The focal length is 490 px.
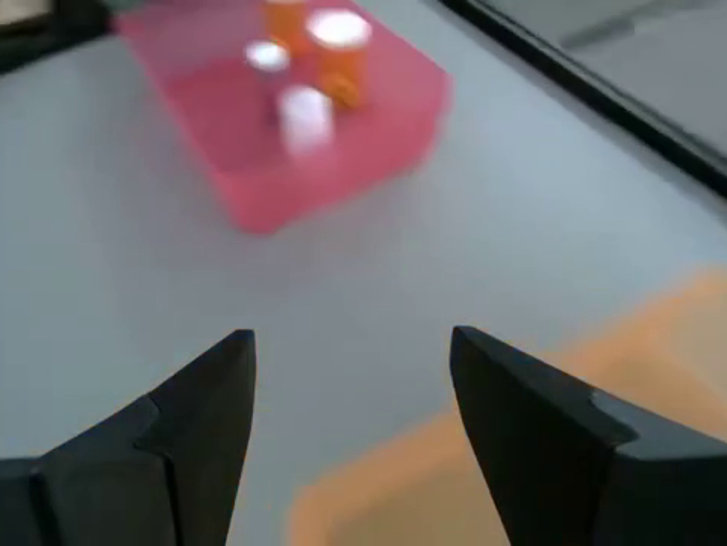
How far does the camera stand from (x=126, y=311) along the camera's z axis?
0.316 meters

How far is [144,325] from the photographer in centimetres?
31.0

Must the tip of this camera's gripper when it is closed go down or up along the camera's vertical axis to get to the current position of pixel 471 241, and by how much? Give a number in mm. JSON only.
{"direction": "up", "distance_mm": 39}

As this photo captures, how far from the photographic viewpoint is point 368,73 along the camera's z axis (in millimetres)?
436

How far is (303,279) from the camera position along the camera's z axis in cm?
33.2

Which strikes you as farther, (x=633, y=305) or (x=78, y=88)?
(x=78, y=88)

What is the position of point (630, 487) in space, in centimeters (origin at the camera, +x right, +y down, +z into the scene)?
(3.0, 2.4, 5.8)

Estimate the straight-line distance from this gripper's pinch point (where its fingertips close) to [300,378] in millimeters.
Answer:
191

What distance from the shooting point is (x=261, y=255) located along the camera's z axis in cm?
34.4

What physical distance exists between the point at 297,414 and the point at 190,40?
37.0 cm

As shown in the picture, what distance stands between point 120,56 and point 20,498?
0.569m

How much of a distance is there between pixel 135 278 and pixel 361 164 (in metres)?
0.178

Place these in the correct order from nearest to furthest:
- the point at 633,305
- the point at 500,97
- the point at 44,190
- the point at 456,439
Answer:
the point at 456,439 < the point at 633,305 < the point at 44,190 < the point at 500,97

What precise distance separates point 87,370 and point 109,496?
29.0cm

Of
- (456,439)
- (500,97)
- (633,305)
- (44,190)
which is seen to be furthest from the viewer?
(500,97)

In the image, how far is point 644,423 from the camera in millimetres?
67

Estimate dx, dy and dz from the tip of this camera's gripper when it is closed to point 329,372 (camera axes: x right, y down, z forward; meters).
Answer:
(-0.021, 0.042, 0.185)

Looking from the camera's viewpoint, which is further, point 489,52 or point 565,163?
point 489,52

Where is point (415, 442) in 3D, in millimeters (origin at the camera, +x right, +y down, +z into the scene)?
(28, 92, 272)

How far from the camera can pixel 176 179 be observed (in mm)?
387

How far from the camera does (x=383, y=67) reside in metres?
0.416

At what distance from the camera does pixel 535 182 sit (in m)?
0.386

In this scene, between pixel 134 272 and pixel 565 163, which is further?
pixel 565 163

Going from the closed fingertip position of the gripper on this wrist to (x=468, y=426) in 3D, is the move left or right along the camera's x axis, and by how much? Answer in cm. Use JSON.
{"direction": "right", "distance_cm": 2.0}

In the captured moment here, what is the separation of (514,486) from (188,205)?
34.1 centimetres

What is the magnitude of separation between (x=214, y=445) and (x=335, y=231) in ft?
0.946

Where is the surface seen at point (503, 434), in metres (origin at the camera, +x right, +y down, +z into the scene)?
(0.023, 0.027, 0.085)
